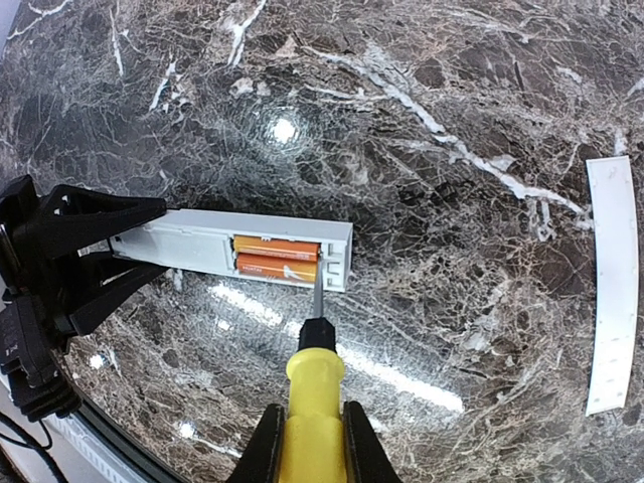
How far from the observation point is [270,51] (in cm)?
18.8

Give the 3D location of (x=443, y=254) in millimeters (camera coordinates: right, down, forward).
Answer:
(68, 6, 170)

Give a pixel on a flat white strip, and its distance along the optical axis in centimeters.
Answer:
(611, 282), 13.7 centimeters

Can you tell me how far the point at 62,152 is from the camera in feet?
0.866

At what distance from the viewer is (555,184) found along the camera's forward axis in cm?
14.6

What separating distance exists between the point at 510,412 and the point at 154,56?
1.121 ft

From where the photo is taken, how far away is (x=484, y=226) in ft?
0.531

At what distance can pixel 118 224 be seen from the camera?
0.164m

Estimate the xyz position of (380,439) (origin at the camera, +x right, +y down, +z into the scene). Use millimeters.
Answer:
(43, 124, 192)

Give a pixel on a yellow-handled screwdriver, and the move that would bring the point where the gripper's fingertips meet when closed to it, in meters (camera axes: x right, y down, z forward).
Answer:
(314, 387), offset (0.000, -0.012, -0.003)

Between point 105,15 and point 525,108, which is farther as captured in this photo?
point 105,15

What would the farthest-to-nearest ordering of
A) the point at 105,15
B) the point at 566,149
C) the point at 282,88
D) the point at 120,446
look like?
the point at 120,446 > the point at 105,15 > the point at 282,88 > the point at 566,149

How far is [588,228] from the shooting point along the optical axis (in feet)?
0.467

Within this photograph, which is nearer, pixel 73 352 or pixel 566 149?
pixel 566 149

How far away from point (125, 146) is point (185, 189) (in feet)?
0.242

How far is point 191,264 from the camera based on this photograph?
0.603 feet

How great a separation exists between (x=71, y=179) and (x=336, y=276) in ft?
0.857

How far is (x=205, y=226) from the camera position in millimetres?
171

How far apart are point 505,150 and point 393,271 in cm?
8.7
